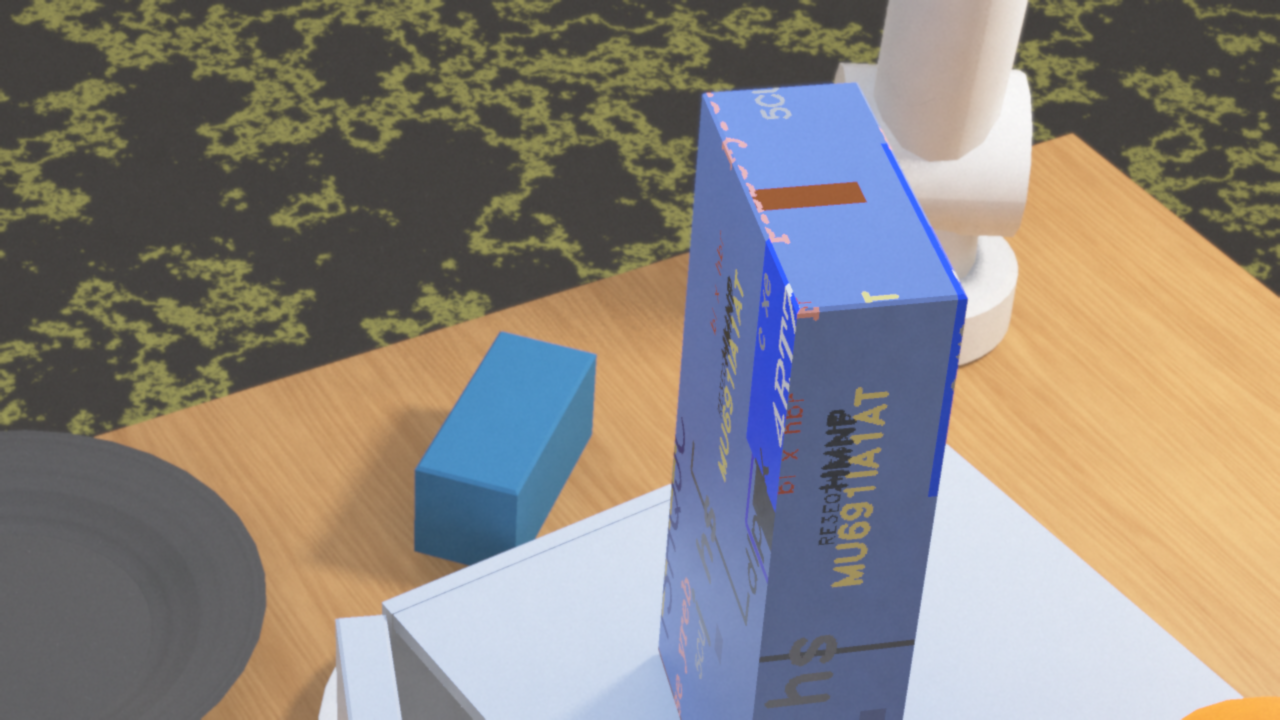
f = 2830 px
Q: How far are the box near 805,415 and the block near 504,450 from each other? Use cm. Just the number.
A: 56.0
Q: Between the block near 504,450 and the spot at 772,171, which is nearer the lens?
A: spot at 772,171
Q: From this vantage point, how far off is the spot at 138,513? Use cm. Just the number.
A: 118.1
Q: Depth ordering question: the box near 805,415 in front of the spot at 390,284 relative to the camera? (yes/no)
A: yes
Q: quick q: the spot at 169,478 under 200 centimeters from the cam? (yes/no)
A: yes
Q: Estimate the camera's range to the spot at 692,153. Use cm. Just the number.
A: 278.5
